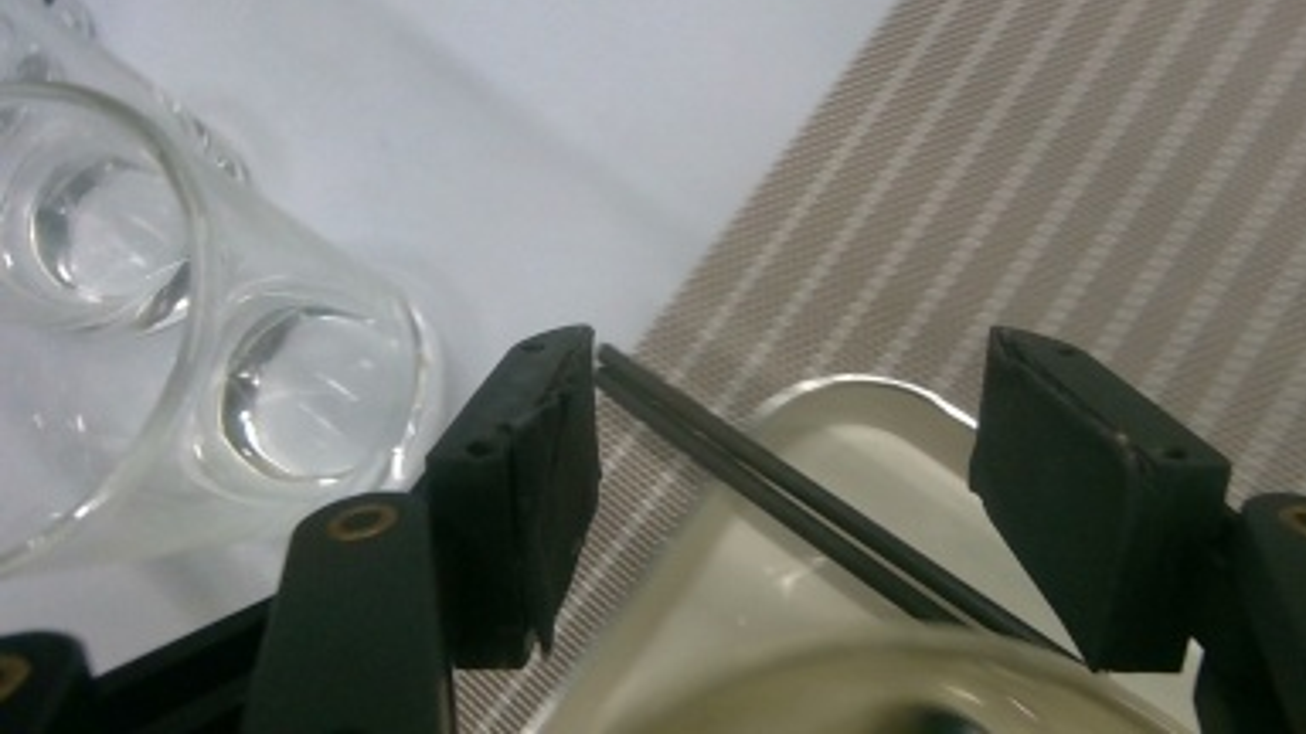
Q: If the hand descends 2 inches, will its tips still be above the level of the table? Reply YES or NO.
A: YES
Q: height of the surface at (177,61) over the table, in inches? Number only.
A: 0.0
